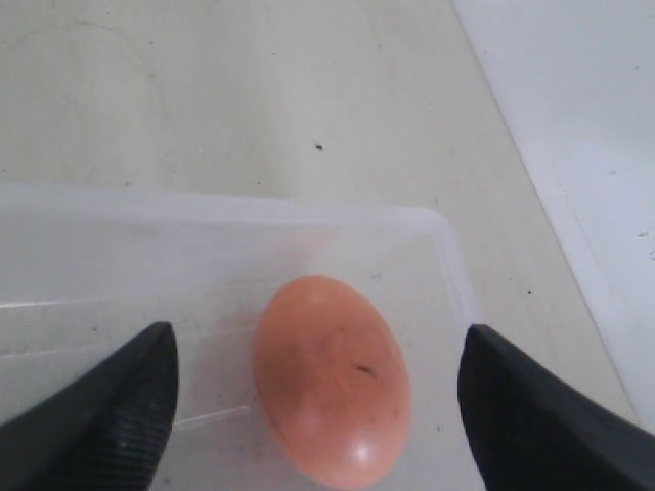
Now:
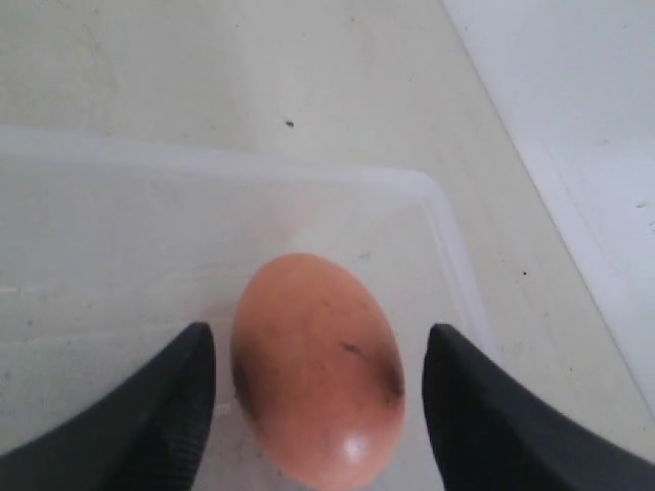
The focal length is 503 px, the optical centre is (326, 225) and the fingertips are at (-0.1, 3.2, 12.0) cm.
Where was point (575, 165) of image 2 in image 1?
[582, 190]
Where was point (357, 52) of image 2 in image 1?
[382, 76]
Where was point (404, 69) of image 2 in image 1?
[424, 91]
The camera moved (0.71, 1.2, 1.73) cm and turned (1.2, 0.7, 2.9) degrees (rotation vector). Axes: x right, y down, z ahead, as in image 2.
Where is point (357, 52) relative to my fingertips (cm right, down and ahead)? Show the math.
Same point in image 1: (382, 76)
Lens distortion: small
Without the rotation = (382, 76) rotated by (-1.2, -0.7, -2.9) degrees = (368, 85)
Parallax in y = 85 - 52 = 33 px
Pixels from centre = 85 - 225 = -140 px
Depth = (focal length × move down - pixels from centre × move ahead) / parallax = (503 × 1.2 - (-140) × 1.73) / 33 = (603.6 - (-242.2)) / 33 = 845.8 / 33 = 25.6 cm
Right of the camera = (x - centre x) × depth / focal length = (357 - 326) × 25.6 / 503 = 1.6 cm
Down from the camera = (y - centre y) × depth / focal length = (52 - 225) × 25.6 / 503 = -8.8 cm
From the fingertips = (right, down, depth) - fingertips = (1.6, -8.8, 25.6) - (-0.1, 3.2, 12.0) = (1.7, -12.0, 13.6) cm
Would closing now pinch that exact spot? no
